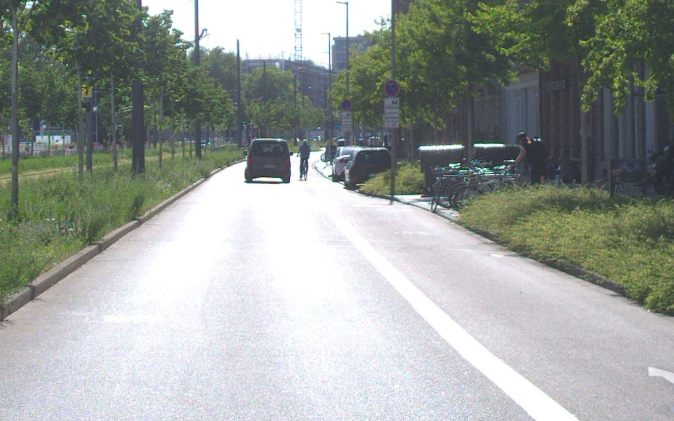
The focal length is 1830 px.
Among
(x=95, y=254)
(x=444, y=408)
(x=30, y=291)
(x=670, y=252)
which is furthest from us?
(x=95, y=254)

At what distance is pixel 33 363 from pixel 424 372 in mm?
2725

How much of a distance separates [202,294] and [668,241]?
6397mm

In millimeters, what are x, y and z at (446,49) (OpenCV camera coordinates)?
(3399, -4941, 56788)

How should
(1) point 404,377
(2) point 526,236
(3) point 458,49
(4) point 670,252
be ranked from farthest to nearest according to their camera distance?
(3) point 458,49 > (2) point 526,236 > (4) point 670,252 > (1) point 404,377

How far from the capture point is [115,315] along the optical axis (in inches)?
646

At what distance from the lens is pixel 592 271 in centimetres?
2329

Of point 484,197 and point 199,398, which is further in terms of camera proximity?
point 484,197

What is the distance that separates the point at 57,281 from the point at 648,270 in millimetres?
6487

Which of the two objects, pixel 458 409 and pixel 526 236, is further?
pixel 526 236

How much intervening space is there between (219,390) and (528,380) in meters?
2.22

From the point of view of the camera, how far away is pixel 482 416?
35.1ft

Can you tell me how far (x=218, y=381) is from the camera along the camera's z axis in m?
12.1

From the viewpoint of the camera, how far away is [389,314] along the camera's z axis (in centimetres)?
1708

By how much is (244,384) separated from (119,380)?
0.81 meters

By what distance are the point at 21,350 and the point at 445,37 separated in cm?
4429

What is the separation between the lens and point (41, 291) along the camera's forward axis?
17422 millimetres

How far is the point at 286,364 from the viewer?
513 inches

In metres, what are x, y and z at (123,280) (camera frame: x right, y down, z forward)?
(-2.37, 0.77, 20.31)

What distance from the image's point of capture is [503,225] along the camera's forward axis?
107ft

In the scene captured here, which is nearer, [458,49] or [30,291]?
[30,291]

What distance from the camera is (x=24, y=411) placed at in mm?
10417

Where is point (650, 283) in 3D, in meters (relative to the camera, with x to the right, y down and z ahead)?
(3.35, 0.77, 19.72)
